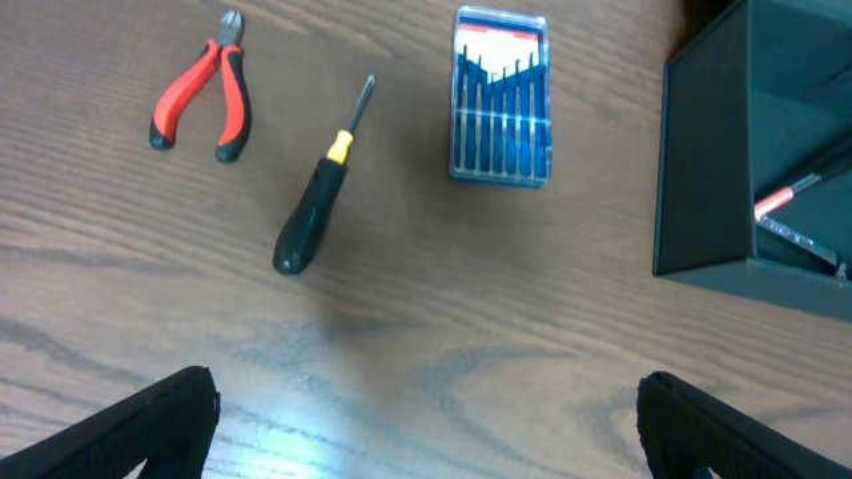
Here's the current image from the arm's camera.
How close are the fingertips to the screwdriver @ <297, 245>, distance-wise? Tell me briefly.
=> My estimate: 7.2 inches.
